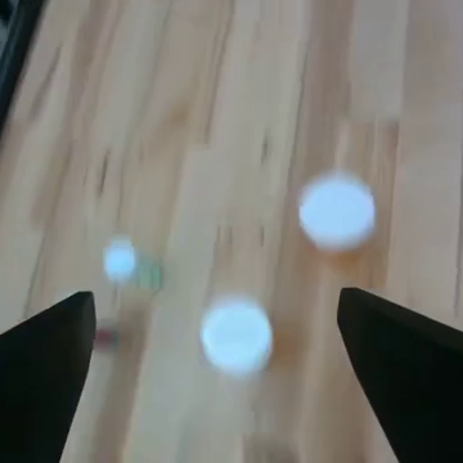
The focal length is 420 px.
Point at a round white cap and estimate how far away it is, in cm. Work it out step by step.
Position in the image: (118, 252)
Edge pixels: (104, 260), (136, 260)
Apparent span = 136 - 104 = 32 px
True span ~ 2.5 cm
Distance = focal length * true span / apparent span = 420 * 2.5 / 32 = 32.8 cm
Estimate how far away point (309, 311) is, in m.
0.311
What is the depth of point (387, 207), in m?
0.313
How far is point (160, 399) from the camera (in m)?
0.332
